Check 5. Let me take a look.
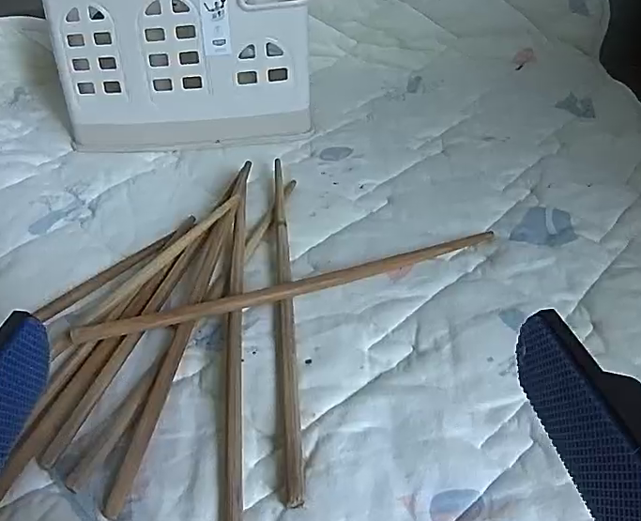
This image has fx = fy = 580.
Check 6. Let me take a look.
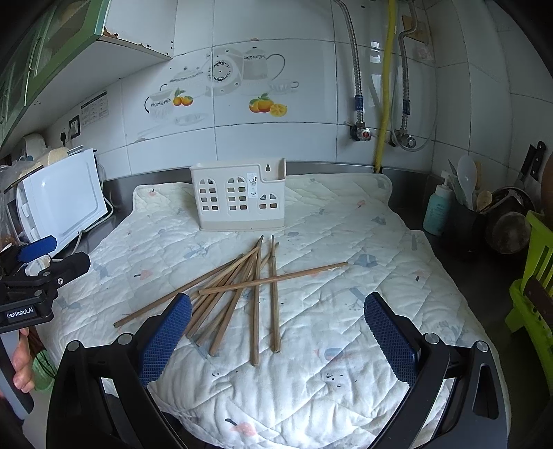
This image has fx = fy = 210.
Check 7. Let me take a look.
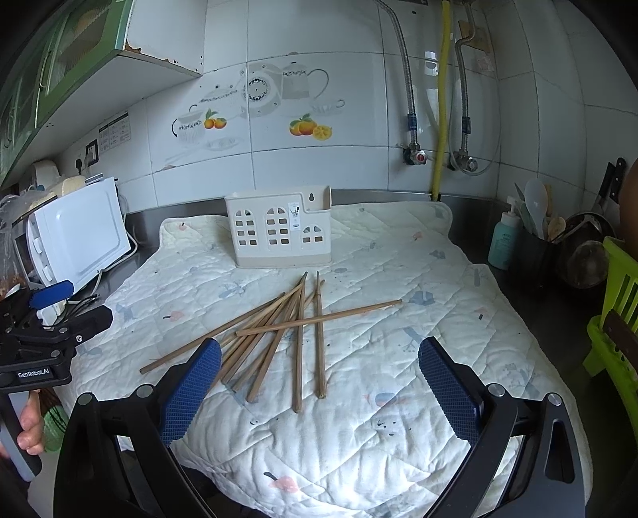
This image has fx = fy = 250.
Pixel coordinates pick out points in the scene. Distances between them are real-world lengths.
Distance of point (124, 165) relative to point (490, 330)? It's about 100.4 centimetres.
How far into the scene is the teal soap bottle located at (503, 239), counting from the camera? Roughly 41.2 centimetres from the viewpoint.
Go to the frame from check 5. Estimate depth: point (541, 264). Depth: 31.4 centimetres.
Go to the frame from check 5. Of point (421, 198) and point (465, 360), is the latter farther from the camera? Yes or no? No.
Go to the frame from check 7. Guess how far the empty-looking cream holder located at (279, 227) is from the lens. The depth is 43.5 centimetres.
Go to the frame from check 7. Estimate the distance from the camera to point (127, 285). Somewhere near 42.9 centimetres.
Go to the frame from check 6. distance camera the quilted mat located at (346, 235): 42.4 centimetres or so.
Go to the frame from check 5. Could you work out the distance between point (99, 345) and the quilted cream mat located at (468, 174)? My estimate is 26.1 centimetres.
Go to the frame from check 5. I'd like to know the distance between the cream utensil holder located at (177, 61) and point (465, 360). The distance is about 27.6 centimetres.
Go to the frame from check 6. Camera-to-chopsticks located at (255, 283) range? Close to 29.2 centimetres.
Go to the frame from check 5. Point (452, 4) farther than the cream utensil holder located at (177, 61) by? Close to 11.7 centimetres.
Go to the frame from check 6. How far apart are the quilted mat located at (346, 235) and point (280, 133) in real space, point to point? roughly 31.9 centimetres
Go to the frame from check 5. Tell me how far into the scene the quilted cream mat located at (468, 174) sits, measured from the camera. I'd estimate 38.6 centimetres.
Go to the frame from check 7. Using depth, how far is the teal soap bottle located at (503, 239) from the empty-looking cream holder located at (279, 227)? Somewhere around 46.6 centimetres.
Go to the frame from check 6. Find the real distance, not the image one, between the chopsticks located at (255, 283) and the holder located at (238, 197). 19.7 centimetres
